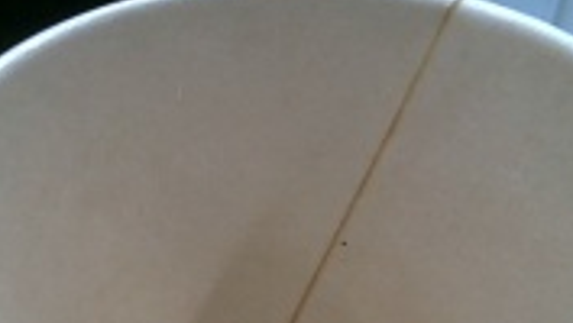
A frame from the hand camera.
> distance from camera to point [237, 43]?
106 millimeters
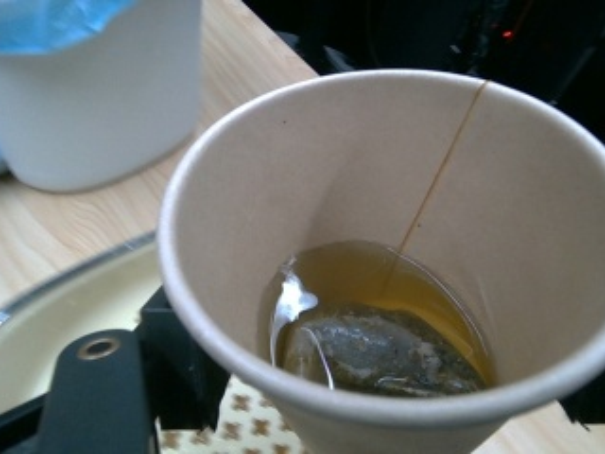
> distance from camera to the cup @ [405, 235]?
138 millimeters
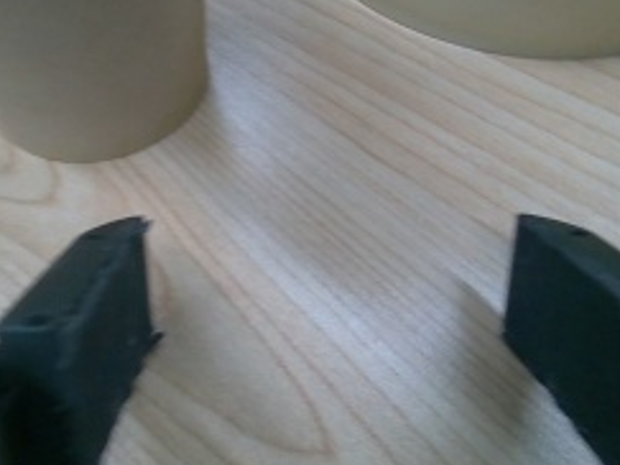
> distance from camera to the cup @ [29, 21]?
84 millimeters
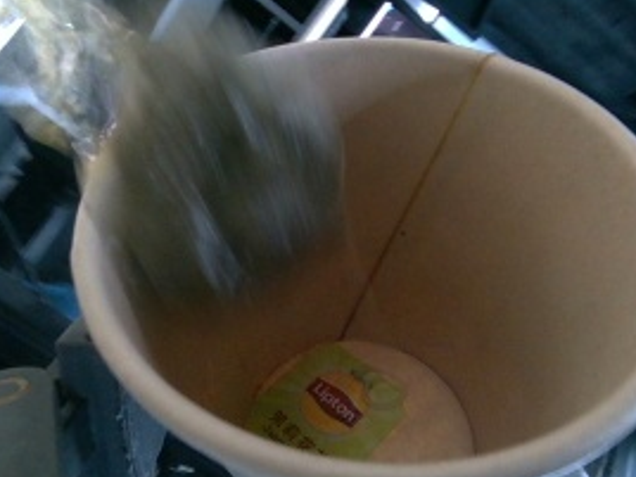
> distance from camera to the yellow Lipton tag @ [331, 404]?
150 millimeters
